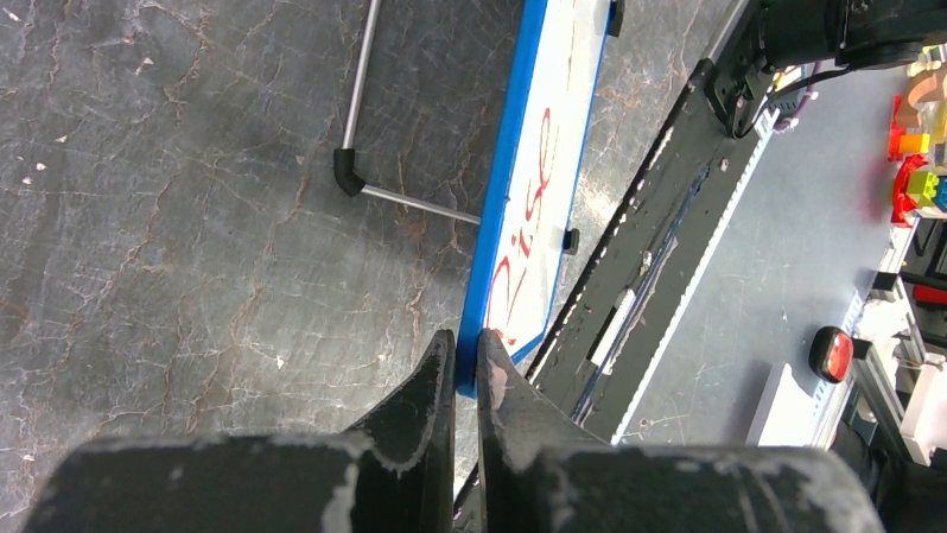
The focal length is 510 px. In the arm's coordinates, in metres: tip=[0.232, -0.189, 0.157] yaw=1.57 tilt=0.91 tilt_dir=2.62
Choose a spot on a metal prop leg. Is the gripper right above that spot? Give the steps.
Metal prop leg: at (351, 183)
Spot straight below the gripper: (317, 282)
Gap right in the image ≈ 0.020 m
Gap up in the image ≈ 0.053 m
Image right, in the arm's axes = (cos(yaw), sin(yaw)) = (cos(1.57), sin(1.57)) = (0.001, 1.000)
Image up, in the arm's axes = (-sin(yaw), cos(yaw)) = (-1.000, 0.001)
Move = gap right × image right + gap up × image up = 0.020 × (0.001, 1.000) + 0.053 × (-1.000, 0.001) = (-0.053, 0.020) m
Target = tip + move = (0.232, -0.189) + (-0.053, 0.020) = (0.179, -0.169) m
Distance to move = √((-0.053)² + 0.020²) = 0.057 m
Lined up (within 0.02 m)? 0.057 ≥ 0.02, so no
